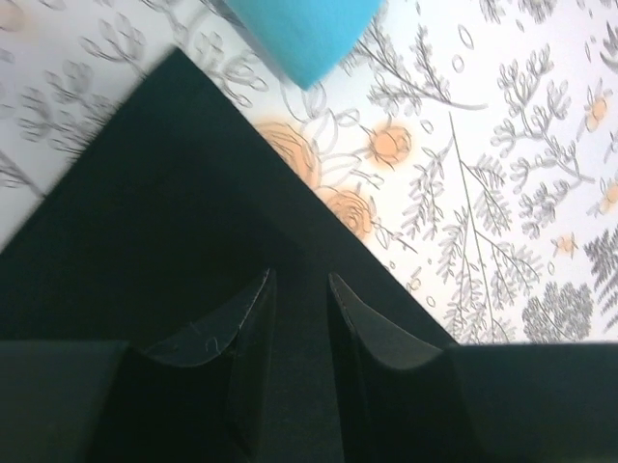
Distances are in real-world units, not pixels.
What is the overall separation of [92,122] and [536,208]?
0.723 feet

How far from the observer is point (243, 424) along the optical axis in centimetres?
8.3

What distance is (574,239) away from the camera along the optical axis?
0.754 feet

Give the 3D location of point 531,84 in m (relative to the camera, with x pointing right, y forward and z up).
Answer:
(0.114, 0.185, 0.075)

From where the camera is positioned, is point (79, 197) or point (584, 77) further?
point (584, 77)

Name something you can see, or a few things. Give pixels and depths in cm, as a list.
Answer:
- folded teal t-shirt [304,29]: 11.7 cm

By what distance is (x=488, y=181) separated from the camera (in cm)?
19.3

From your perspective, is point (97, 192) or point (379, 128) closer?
point (97, 192)

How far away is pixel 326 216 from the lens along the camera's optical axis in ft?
0.543

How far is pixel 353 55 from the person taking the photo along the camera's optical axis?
151 millimetres

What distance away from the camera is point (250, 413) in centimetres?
9.3

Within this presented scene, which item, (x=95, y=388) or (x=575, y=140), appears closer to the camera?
(x=95, y=388)

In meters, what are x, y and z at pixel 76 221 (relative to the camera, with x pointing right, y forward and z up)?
(-0.079, 0.133, 0.005)

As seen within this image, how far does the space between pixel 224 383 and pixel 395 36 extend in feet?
0.490

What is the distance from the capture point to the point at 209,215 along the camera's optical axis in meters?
0.147

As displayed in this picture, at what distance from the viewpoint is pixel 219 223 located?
0.491 feet

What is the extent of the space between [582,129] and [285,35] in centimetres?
18.2

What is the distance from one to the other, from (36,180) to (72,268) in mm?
33
